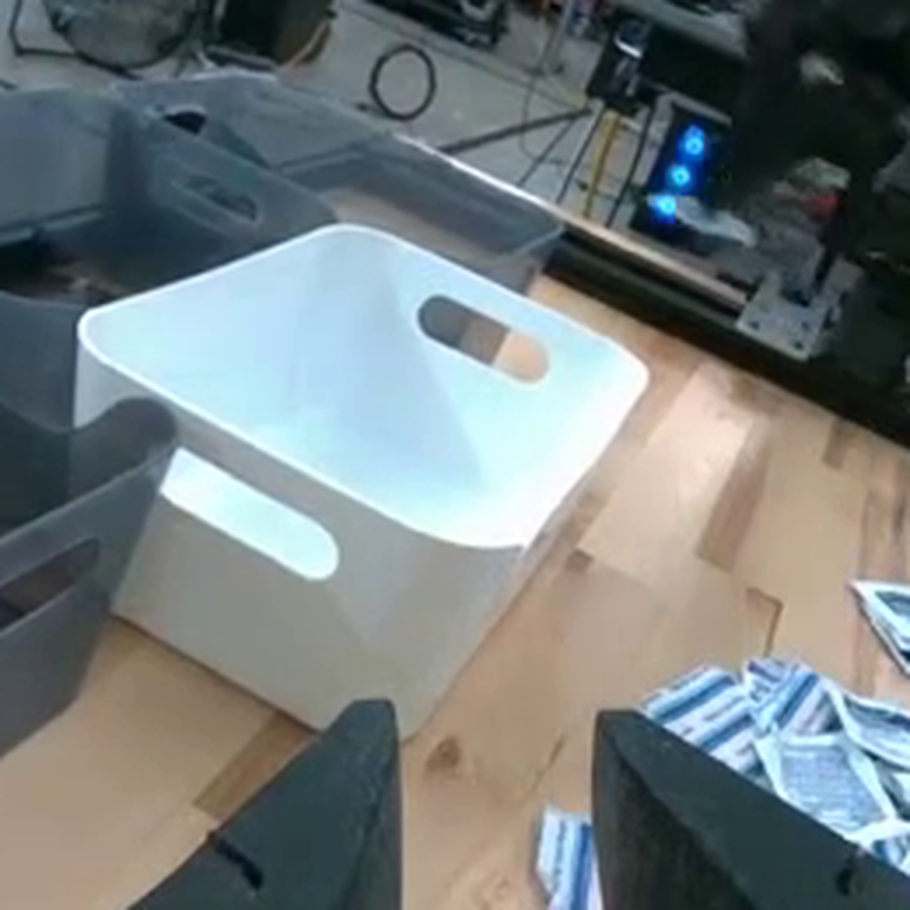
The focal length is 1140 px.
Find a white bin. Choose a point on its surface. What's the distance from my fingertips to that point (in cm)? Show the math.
Where the fingertips would meet: pixel (510, 744), depth ≈ 11.0 cm
White bin: pixel (383, 463), depth ≈ 47.8 cm
Ahead = object depth − fingertip depth = 47.8 − 11.0 = 36.8 cm
Right of the fingertips ≈ -1.9 cm
Down from the fingertips ≈ -5.4 cm
Distance = √(ahead² + right² + down²) = √(36.8² + (-1.9)² + (-5.4)²) = 37.2 cm
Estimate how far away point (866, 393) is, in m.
0.740
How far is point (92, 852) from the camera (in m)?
0.289
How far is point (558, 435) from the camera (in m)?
0.451
